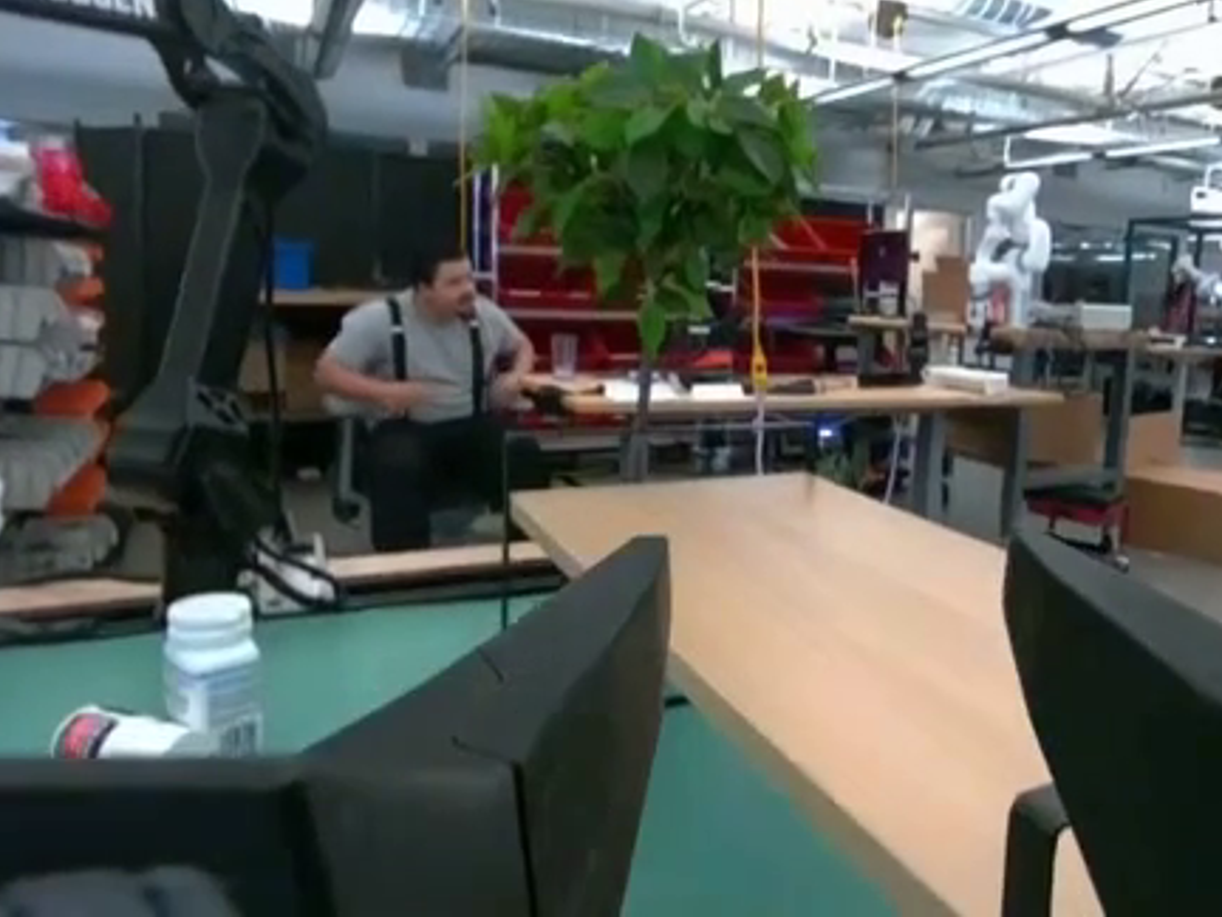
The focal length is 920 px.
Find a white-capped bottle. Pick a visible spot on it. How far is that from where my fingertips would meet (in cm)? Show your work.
Where the fingertips would meet: pixel (836, 566), depth ≈ 10.9 cm
White-capped bottle: pixel (213, 652), depth ≈ 47.4 cm
Ahead = object depth − fingertip depth = 47.4 − 10.9 = 36.5 cm
Right of the fingertips ≈ -28.9 cm
Down from the fingertips ≈ 10.7 cm
Distance = √(ahead² + right² + down²) = √(36.5² + (-28.9)² + 10.7²) = 47.8 cm
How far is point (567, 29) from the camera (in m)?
4.390
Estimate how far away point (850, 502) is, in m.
0.523
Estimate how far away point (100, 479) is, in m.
2.802
